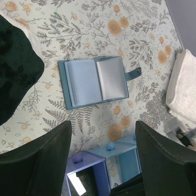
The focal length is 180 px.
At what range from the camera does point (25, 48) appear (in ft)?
0.808

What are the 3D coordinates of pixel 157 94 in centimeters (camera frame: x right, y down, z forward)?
(17.5, -1.1, 50.5)

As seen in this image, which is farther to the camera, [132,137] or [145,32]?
[145,32]

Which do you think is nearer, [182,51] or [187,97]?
[187,97]

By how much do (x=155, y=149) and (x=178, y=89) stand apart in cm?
45.5

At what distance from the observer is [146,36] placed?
0.503m

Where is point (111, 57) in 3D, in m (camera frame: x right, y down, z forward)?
(0.032, -0.095, 0.414)

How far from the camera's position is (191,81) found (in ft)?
1.691

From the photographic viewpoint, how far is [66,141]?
0.128m

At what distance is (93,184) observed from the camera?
1.191 ft

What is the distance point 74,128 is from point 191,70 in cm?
39.8

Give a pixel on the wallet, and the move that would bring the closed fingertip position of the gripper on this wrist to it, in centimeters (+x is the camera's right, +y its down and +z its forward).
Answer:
(96, 81), offset (-0.9, -5.6, 24.0)

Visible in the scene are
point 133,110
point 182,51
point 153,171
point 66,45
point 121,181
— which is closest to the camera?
point 153,171

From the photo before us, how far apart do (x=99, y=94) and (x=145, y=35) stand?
0.798 feet

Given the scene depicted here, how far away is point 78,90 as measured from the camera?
0.365 meters

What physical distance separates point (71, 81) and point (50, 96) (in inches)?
2.07

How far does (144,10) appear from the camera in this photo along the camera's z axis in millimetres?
508

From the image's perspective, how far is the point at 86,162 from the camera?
313mm
